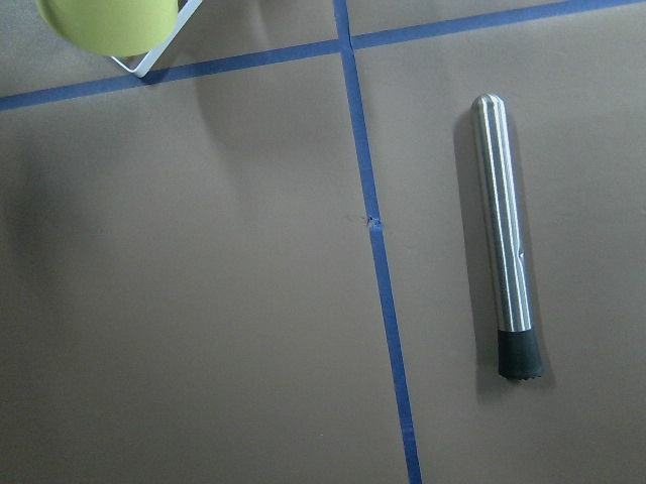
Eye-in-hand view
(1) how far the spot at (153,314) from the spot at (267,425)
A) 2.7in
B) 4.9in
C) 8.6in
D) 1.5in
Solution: B
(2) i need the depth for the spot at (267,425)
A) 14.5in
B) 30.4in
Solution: A
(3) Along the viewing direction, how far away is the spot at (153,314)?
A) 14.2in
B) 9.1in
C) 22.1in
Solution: A
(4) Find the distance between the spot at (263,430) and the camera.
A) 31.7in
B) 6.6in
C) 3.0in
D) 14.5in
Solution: D
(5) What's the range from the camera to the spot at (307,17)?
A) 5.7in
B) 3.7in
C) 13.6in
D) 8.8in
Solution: C
